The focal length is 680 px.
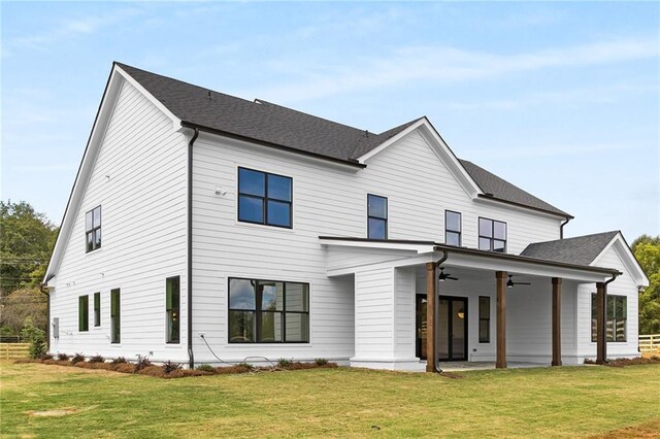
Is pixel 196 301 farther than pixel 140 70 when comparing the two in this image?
No

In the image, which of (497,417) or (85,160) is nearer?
(497,417)

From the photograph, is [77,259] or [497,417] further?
[77,259]

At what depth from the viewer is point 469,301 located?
2541cm

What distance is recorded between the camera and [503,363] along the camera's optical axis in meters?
19.7

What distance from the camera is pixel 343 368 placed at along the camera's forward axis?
19.2 meters

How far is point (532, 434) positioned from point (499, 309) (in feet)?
34.7

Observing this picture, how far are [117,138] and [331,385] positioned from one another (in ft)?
41.9

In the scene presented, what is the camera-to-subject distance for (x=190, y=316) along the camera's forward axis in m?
17.6

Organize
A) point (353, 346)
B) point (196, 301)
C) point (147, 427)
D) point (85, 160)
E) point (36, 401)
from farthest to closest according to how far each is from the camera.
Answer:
point (85, 160) → point (353, 346) → point (196, 301) → point (36, 401) → point (147, 427)

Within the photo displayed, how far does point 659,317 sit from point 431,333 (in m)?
40.2

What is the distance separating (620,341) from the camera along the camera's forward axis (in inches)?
1064

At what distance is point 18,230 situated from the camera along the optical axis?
65.0m

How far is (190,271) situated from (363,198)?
6853 millimetres

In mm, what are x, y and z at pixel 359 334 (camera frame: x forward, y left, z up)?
(19422, -834, -3262)

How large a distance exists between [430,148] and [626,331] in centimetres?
1118

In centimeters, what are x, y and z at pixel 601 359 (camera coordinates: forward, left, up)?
(2394, -950, -489)

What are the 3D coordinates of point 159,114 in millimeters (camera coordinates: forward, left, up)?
(19953, 4974, 3050)

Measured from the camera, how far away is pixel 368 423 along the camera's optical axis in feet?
33.5

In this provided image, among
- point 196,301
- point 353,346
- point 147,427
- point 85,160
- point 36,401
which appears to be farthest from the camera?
point 85,160

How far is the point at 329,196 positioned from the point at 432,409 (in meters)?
10.6

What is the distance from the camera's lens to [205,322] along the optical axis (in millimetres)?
17938

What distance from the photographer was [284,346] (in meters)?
19.3
